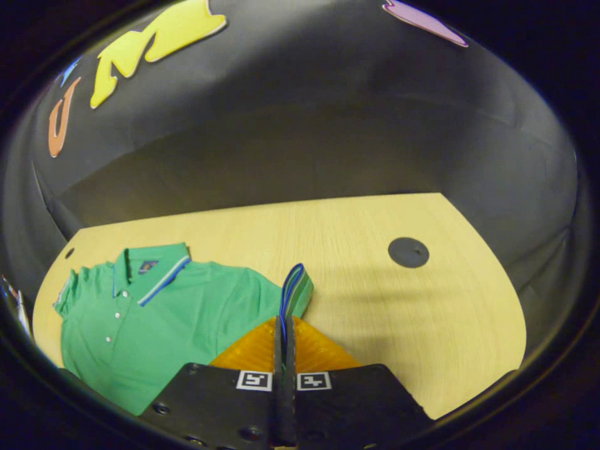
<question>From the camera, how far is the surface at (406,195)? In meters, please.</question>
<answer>0.309 m</answer>
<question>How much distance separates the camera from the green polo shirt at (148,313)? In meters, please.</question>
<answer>0.157 m</answer>
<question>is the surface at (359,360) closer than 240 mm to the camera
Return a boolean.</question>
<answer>True</answer>
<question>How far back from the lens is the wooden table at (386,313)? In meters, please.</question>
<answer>0.153 m</answer>
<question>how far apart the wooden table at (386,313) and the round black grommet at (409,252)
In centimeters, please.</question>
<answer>9.2 cm</answer>
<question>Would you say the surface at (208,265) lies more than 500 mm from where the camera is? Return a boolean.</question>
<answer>False</answer>
